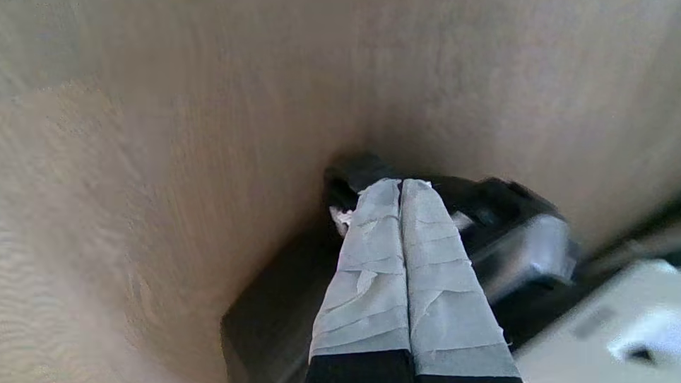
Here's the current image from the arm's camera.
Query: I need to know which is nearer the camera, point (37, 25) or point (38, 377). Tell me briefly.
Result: Closer: point (37, 25)
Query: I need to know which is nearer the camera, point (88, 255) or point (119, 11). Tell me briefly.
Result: Closer: point (119, 11)
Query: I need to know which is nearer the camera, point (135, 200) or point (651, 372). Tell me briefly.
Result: Closer: point (651, 372)
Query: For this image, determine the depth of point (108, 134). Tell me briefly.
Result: Around 46.0 centimetres.
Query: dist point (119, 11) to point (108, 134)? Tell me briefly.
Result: About 11.6 centimetres, straight-line.
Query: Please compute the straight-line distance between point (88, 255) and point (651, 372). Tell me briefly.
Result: Close to 52.1 centimetres.
